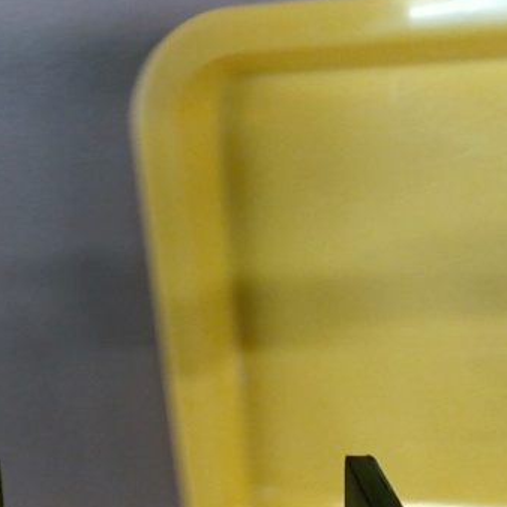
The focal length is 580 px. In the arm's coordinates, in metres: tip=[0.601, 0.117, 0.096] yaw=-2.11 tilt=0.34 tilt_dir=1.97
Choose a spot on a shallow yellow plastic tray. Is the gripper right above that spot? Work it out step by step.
Shallow yellow plastic tray: at (380, 174)
Going straight down, the gripper lands at: (229, 313)
Gap right in the picture ≈ 0.057 m
Gap up in the picture ≈ 0.062 m
Picture right, in the arm's axes = (cos(yaw), sin(yaw)) = (cos(-2.11), sin(-2.11)) = (-0.513, -0.858)
Picture up, in the arm's axes = (-sin(yaw), cos(yaw)) = (0.858, -0.513)
Move = gap right × picture right + gap up × picture up = 0.057 × (-0.513, -0.858) + 0.062 × (0.858, -0.513) = (0.024, -0.081) m
New position = tip + move = (0.601, 0.117) + (0.024, -0.081) = (0.625, 0.036) m
Length of the move = √(0.024² + (-0.081)²) = 0.084 m
Lined up (within 0.02 m)? 0.084 ≥ 0.02, so no
